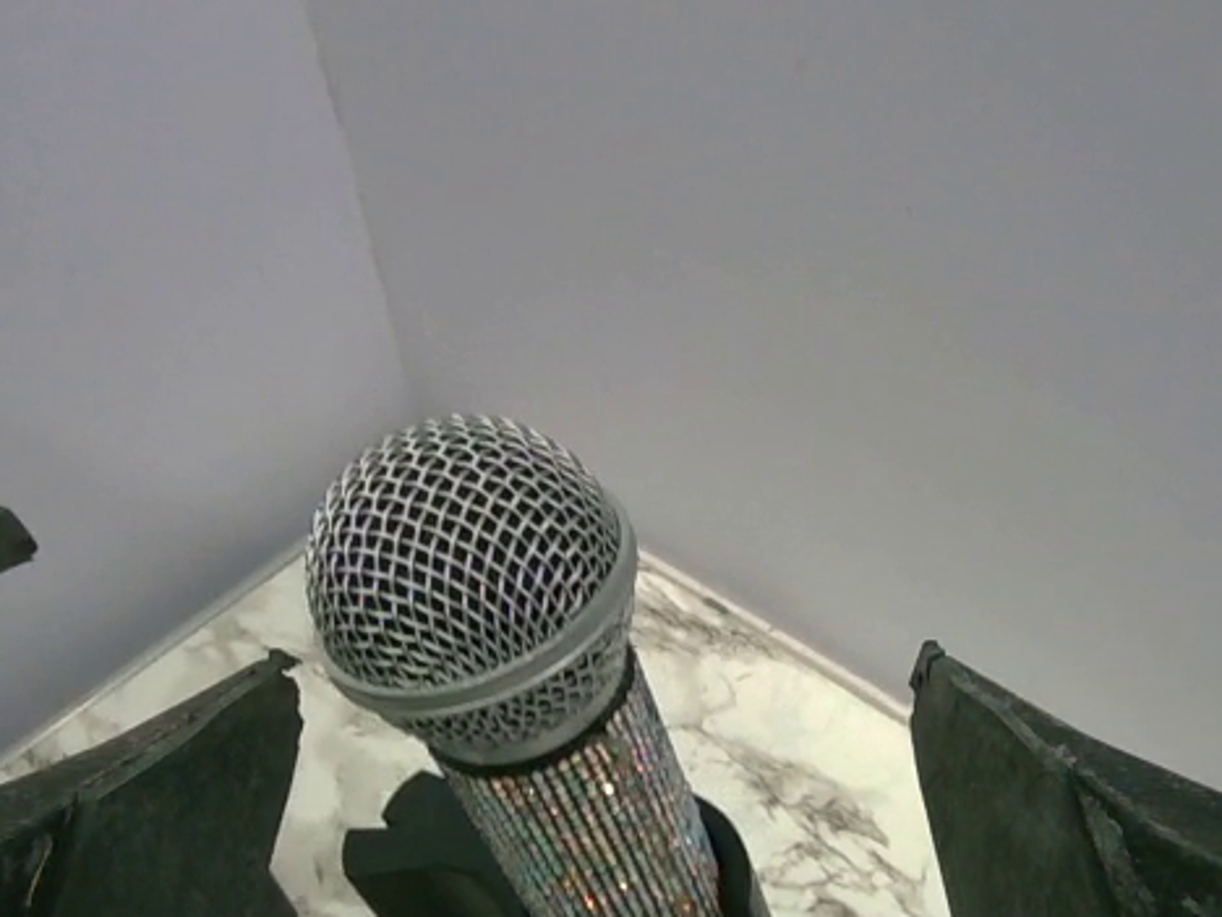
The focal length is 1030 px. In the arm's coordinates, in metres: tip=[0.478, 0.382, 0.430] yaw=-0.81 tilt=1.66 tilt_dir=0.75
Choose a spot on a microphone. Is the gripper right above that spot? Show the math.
Microphone: at (547, 727)
Going straight down, the gripper lands at: (604, 701)
Offset right in the picture ≈ -0.009 m
Offset up in the picture ≈ -0.002 m
Picture right, in the arm's axes = (cos(yaw), sin(yaw)) = (cos(-0.81), sin(-0.81)) = (0.689, -0.724)
Picture up, in the arm's axes = (-sin(yaw), cos(yaw)) = (0.724, 0.689)
Move = offset right · picture right + offset up · picture up = -0.009 · (0.689, -0.724) + (-0.002) · (0.724, 0.689) = (-0.008, 0.005) m
Goal = tip + move = (0.478, 0.382) + (-0.008, 0.005) = (0.470, 0.387) m
Length of the move = √((-0.008)² + 0.005²) = 0.009 m
Lined up (within 0.02 m)? 0.009 < 0.02, so yes
